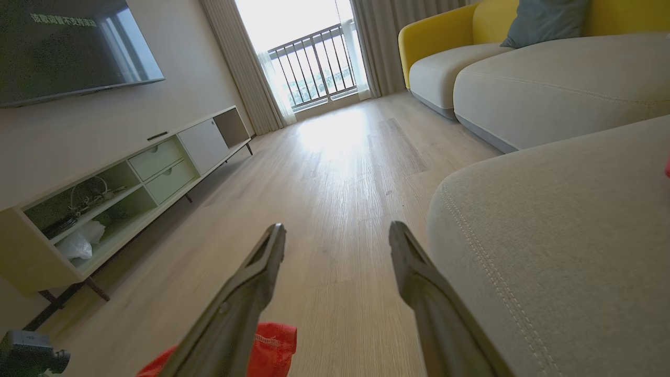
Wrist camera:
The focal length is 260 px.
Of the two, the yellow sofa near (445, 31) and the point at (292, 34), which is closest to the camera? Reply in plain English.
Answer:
I'd say the yellow sofa near (445, 31).
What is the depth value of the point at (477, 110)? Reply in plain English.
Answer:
1173 mm, roughly.
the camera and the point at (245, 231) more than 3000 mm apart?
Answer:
no
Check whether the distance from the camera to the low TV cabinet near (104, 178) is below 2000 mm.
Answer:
yes
